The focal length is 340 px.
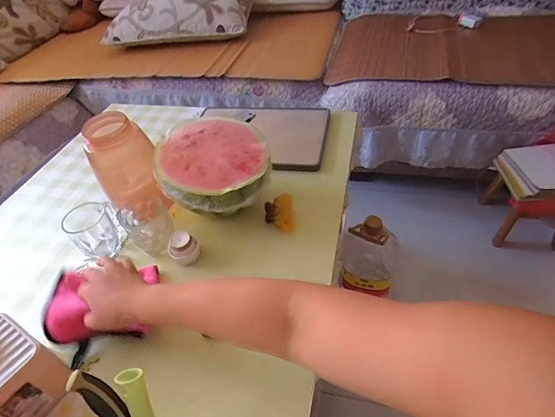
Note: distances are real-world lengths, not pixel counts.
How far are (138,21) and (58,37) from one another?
0.70m

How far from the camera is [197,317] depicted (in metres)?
0.41

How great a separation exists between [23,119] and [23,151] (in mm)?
116

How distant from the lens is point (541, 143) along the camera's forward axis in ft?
3.58

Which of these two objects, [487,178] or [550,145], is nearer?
[550,145]

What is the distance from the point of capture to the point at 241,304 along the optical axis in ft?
1.27

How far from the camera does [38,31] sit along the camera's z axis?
175.3cm

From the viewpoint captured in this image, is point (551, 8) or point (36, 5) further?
point (36, 5)

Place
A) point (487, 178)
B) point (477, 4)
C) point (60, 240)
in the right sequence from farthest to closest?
1. point (477, 4)
2. point (487, 178)
3. point (60, 240)

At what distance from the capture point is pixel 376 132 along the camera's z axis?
1.21 m

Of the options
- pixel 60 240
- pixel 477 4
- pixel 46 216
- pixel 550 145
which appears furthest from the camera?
pixel 477 4

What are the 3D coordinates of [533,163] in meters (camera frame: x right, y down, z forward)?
(0.828, -0.143, 1.108)

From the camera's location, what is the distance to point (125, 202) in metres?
0.65

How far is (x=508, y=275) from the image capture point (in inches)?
47.71

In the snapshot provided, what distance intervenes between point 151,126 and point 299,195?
0.55 meters

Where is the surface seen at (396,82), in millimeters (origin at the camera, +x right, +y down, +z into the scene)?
(398, -419, 1154)

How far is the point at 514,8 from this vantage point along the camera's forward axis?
1660mm

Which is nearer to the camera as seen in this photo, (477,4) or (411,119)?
(411,119)

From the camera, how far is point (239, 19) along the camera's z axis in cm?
144.8

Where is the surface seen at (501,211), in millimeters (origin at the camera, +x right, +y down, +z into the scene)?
(880, 12, 1347)

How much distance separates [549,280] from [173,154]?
131.3 centimetres

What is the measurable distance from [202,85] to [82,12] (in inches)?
45.16

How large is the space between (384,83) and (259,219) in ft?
2.51
